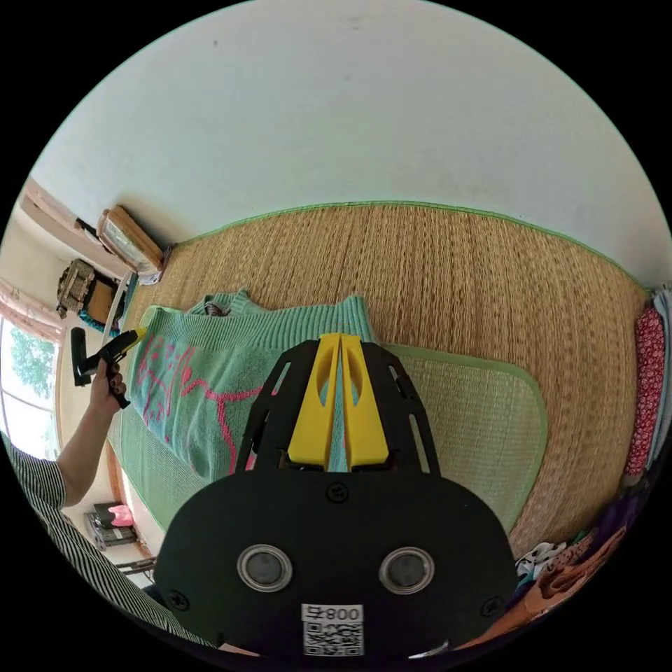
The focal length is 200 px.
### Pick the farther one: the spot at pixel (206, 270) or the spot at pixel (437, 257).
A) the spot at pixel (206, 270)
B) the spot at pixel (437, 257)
A) the spot at pixel (206, 270)

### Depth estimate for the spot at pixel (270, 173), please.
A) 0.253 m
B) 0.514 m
A) 0.253 m

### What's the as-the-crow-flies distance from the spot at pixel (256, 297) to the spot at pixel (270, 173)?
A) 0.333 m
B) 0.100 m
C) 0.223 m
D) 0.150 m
C) 0.223 m

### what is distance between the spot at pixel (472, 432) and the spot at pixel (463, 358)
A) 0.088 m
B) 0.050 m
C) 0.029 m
A) 0.088 m

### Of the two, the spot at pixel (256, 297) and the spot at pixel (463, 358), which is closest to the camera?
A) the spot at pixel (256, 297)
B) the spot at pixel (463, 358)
B) the spot at pixel (463, 358)

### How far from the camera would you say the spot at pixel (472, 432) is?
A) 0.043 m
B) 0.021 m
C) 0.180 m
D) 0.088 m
C) 0.180 m

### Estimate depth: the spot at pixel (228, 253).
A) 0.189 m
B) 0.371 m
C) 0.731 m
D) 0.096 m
B) 0.371 m

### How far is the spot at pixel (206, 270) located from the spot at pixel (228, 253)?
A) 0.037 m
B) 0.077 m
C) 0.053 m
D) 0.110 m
B) 0.077 m

